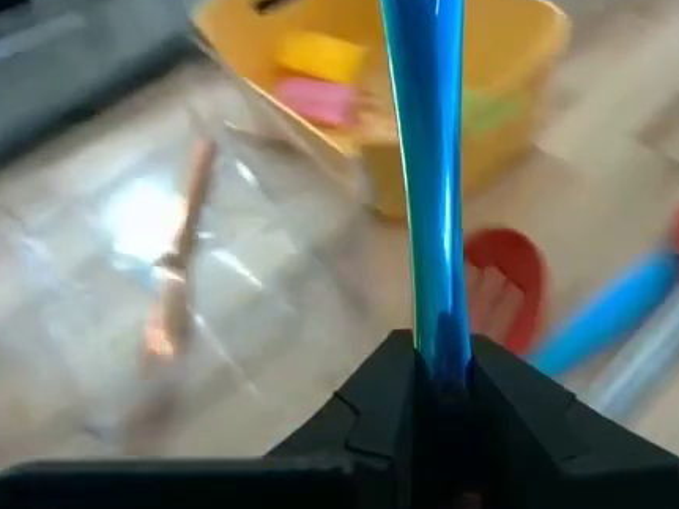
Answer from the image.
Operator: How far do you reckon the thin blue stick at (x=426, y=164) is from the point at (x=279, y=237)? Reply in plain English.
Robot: Around 27.9cm.
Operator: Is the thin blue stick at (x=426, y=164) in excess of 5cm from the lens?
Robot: yes
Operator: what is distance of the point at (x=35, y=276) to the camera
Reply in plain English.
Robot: 35.6cm, roughly.
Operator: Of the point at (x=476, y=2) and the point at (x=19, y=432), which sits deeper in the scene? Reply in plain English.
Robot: It's the point at (x=476, y=2).
